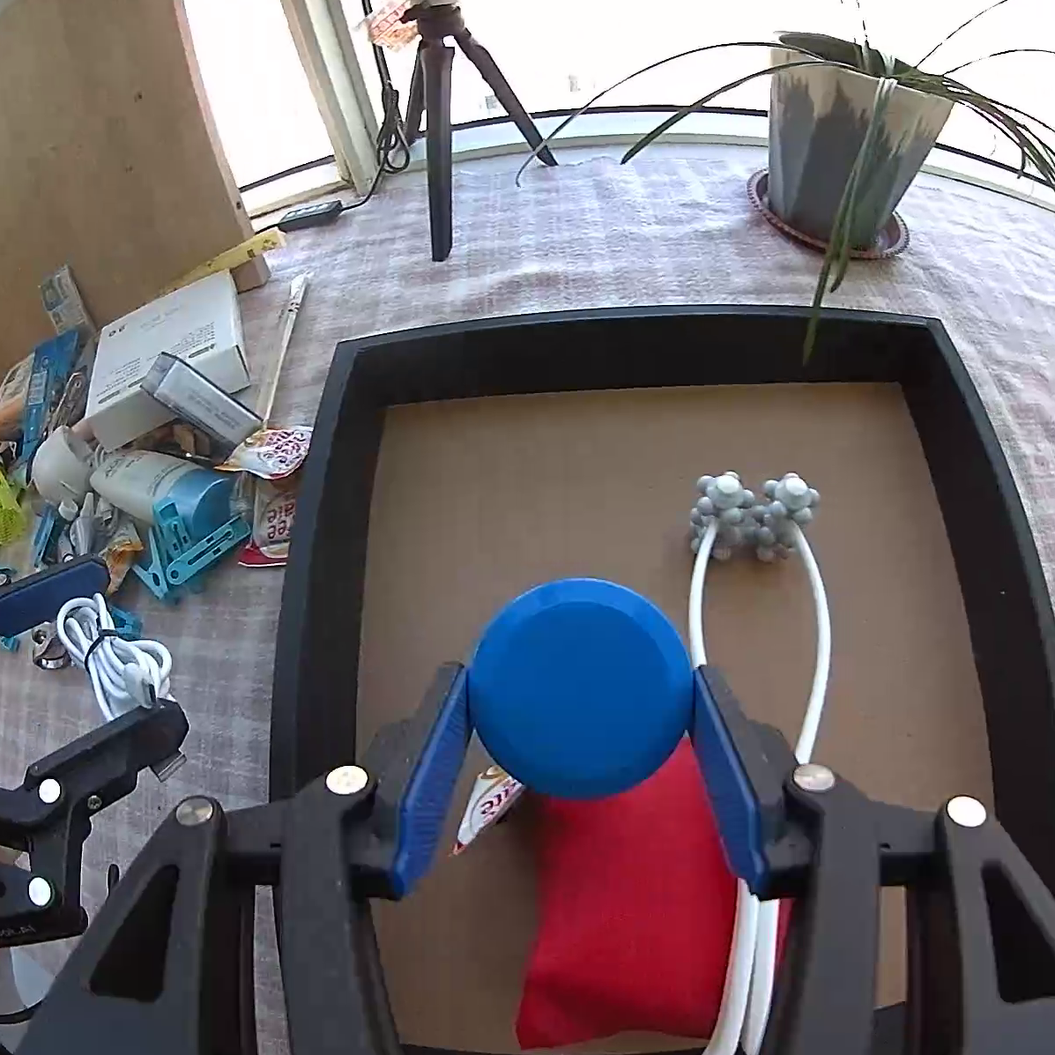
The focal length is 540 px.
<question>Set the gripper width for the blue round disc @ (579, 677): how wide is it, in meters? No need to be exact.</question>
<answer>0.04 meters</answer>
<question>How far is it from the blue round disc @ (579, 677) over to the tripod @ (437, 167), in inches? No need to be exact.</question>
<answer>13 inches</answer>
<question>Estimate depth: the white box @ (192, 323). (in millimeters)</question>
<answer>279 millimeters</answer>
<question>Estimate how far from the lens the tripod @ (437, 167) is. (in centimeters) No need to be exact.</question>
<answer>29 centimeters</answer>
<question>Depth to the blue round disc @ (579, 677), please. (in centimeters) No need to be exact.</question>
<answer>10 centimeters</answer>
